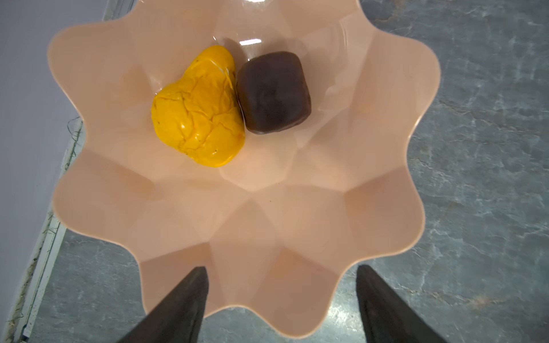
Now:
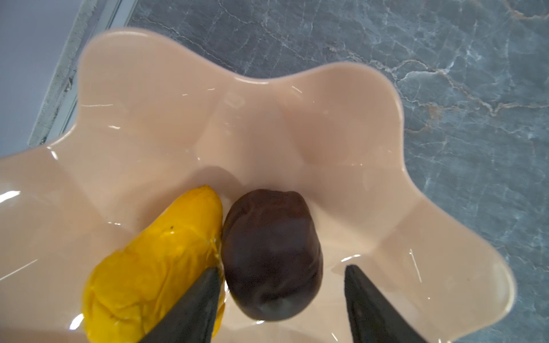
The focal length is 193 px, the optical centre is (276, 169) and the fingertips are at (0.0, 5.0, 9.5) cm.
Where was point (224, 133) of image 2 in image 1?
[235, 22]
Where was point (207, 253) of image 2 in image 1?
[224, 83]
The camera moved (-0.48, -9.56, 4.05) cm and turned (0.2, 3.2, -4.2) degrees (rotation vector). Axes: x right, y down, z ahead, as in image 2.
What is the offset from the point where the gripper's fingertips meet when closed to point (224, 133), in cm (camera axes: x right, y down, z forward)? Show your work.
In image 1: (235, 22)
Lens distortion: small, but non-square pixels can throw off triangulation
Depth by eye ≈ 10.4 cm
Right of the camera = (x − centre x) × depth ÷ focal length = (224 − 276) × 10.4 ÷ 193 = -2.8 cm
Down from the camera = (y − centre y) × depth ÷ focal length = (133 − 169) × 10.4 ÷ 193 = -1.9 cm
Offset = (right, down, depth) − fingertips = (-2.8, -1.9, 10.4) − (0.0, 5.0, 9.5) = (-2.8, -6.9, 0.9) cm
Would the fingertips close on that exact spot? no
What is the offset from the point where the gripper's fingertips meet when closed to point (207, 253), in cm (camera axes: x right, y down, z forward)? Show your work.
In image 1: (224, 83)
Lens distortion: small
Without the rotation = (224, 83) rotated by (-0.2, -3.2, 4.2) degrees = (219, 78)
Shift in y = 78 − 253 = -175 px
Pixels from centre = 78 − 169 = -91 px
Depth = (focal length × move down − pixels from centre × move ahead) ÷ shift = (193 × (-9.56) − (-91) × 4.05) ÷ (-175) = (-1845.08 − (-368.55)) ÷ (-175) = -1476.53 ÷ (-175) = 8.4 cm
Right of the camera ≈ -3.0 cm
Down from the camera ≈ 3.5 cm
Offset = (right, down, depth) − fingertips = (-3.0, 3.5, 8.4) − (0.0, 5.0, 9.5) = (-3.0, -1.5, -1.1) cm
Would the fingertips close on that exact spot? no
